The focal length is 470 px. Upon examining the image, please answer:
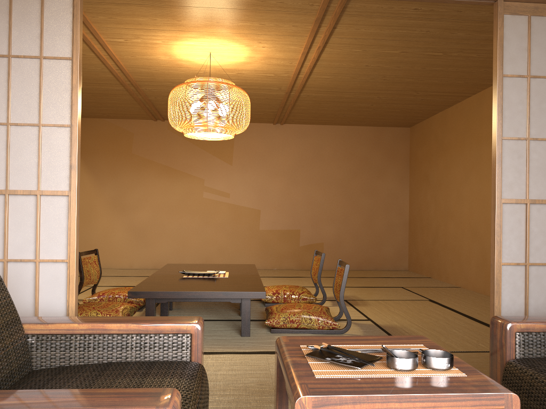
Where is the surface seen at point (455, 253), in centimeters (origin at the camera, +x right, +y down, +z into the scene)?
(250, 54, 648)

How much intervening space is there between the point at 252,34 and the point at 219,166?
4014 mm

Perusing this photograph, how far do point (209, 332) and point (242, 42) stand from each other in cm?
259

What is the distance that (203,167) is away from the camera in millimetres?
7986

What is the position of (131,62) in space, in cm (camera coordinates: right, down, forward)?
(-148, -159, 494)

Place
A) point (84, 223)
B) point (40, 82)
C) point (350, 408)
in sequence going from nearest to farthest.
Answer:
1. point (350, 408)
2. point (40, 82)
3. point (84, 223)

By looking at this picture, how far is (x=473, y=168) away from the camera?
6.03m

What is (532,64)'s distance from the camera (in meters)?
3.18

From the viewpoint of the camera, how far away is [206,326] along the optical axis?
12.7ft

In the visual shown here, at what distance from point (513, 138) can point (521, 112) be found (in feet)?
4.14

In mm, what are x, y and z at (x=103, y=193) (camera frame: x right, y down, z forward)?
(-2813, -348, 7856)

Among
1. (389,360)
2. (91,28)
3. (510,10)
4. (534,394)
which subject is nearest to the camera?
(389,360)

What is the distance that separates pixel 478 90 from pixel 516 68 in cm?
251

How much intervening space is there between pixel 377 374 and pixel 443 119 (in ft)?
20.9

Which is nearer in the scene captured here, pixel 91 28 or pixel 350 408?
pixel 350 408

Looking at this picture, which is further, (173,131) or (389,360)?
(173,131)

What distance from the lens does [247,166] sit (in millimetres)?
8042

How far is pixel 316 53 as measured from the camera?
14.8ft

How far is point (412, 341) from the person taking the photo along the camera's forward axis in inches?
62.2

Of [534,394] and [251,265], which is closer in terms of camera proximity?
[534,394]

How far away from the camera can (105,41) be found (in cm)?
435

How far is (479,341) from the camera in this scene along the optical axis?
354cm

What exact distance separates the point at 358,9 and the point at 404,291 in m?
3.53
